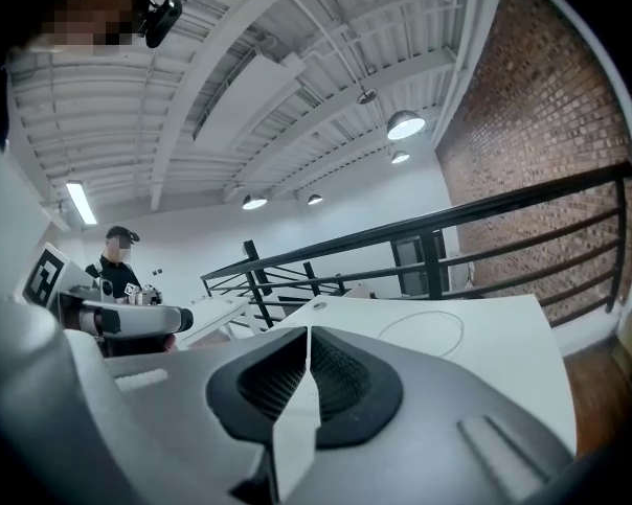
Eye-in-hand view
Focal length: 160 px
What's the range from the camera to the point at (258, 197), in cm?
Close to 308.6 centimeters.
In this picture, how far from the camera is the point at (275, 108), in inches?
58.2 inches from the camera.
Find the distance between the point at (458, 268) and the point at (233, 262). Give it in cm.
It comes to 648.3 centimeters.
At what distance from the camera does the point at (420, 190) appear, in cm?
About 451.6 centimeters.
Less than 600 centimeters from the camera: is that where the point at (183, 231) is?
Yes.
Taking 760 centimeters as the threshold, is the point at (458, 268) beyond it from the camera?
No.
